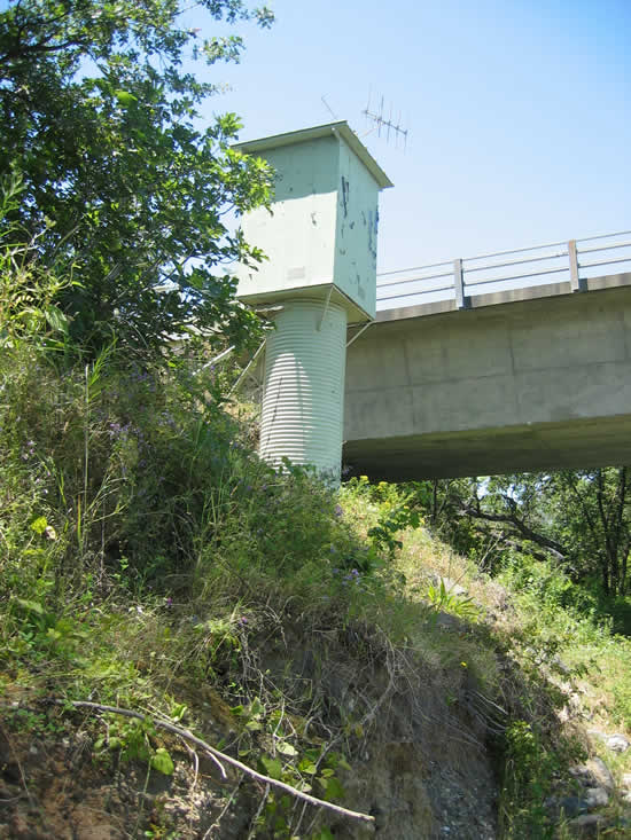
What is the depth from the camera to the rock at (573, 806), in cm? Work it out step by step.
Edge pixels: (560, 806), (589, 806)
Actual size across the view ≈ 23.7 cm
Apparent size = 589 − 560 = 29 px
Focal length ≈ 730 px
Distance = focal length × actual size / apparent size = 730 × 23.7 / 29 = 596.6 cm
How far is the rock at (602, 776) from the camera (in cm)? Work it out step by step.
Edge pixels: (589, 759), (612, 791)
Actual size across the view ≈ 36.7 cm
Apparent size = √((612 − 589)² + (791 − 759)²) = 39 px
Distance = focal length × actual size / apparent size = 730 × 36.7 / 39 = 686.9 cm
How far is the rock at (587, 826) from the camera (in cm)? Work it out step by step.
Edge pixels: (569, 825), (605, 825)
Actual size across the view ≈ 28.3 cm
Apparent size = 605 − 569 = 36 px
Distance = focal length × actual size / apparent size = 730 × 28.3 / 36 = 573.9 cm
